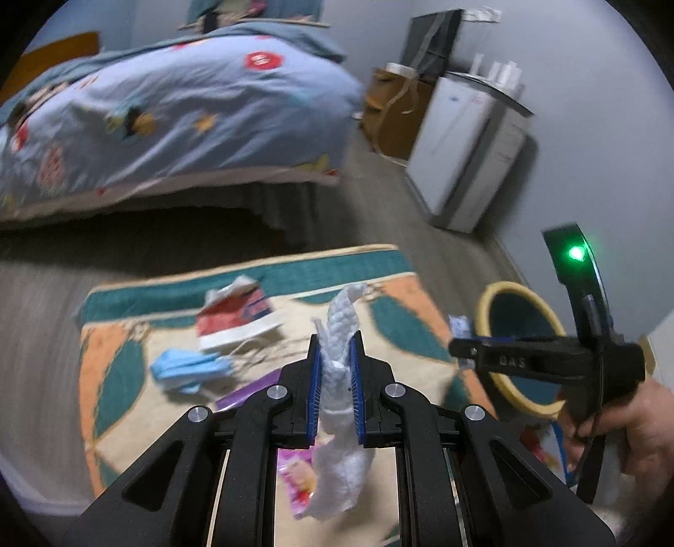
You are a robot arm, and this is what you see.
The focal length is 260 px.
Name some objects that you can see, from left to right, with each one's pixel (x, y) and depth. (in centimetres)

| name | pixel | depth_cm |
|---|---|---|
| blue face mask | [185, 371] | 21.0 |
| purple wrapper | [236, 398] | 21.3 |
| pink snack wrapper | [295, 467] | 20.3 |
| brown wooden cabinet | [396, 128] | 121.4 |
| white mini fridge | [472, 132] | 66.6 |
| yellow-rimmed trash bin | [505, 309] | 44.0 |

